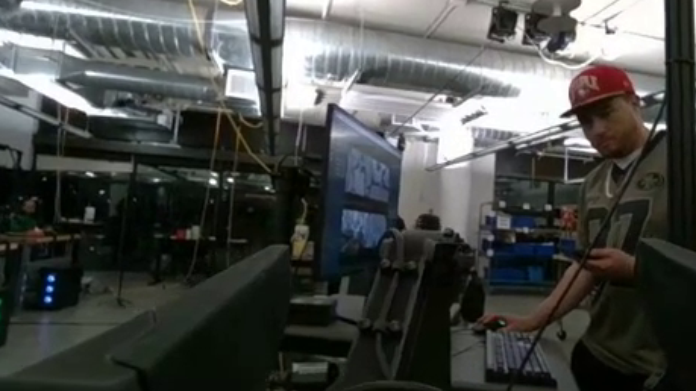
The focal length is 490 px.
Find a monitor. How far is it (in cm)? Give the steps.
Position in the image: (361, 159)
Edge pixels: (353, 272), (365, 126)
Span in pixels = √((365 - 353)² + (272 - 126)²) = 146 px
Physical span ≈ 41.0 cm
Distance from the camera = focal length · physical span / span in pixels = 490 · 41.0 / 146 = 137.6 cm
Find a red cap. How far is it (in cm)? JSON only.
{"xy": [604, 76], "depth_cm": 126.2}
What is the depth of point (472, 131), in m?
5.924
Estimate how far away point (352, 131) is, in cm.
130.3
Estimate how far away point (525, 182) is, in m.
6.021
